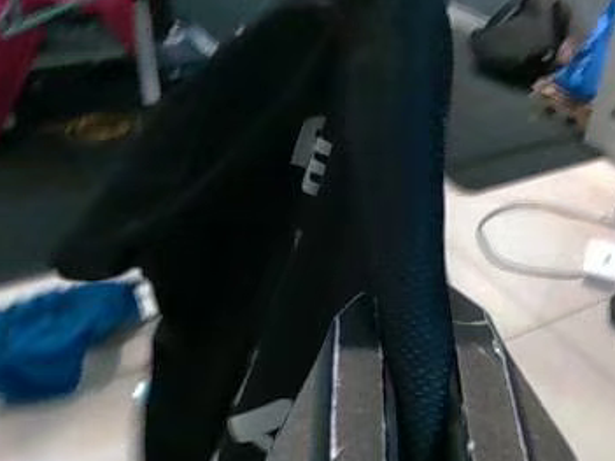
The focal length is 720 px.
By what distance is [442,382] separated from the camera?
7.8cm

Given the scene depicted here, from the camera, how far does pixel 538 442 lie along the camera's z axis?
0.233 ft

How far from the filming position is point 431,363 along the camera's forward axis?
0.257 ft

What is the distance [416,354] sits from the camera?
0.258ft

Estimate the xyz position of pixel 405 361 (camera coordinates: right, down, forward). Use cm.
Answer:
(1.1, 1.4, 7.9)

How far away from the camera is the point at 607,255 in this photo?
5.539 feet

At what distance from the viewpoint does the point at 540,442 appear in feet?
0.233

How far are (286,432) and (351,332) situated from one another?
1.3 centimetres

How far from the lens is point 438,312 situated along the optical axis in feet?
0.268

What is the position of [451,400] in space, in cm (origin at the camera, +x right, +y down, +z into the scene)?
(1.6, 1.8, 7.7)

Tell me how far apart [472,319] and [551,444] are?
0.062 ft

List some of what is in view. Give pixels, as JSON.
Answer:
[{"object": "blue cloth", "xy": [46, 337]}]

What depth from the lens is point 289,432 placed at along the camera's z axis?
0.244ft
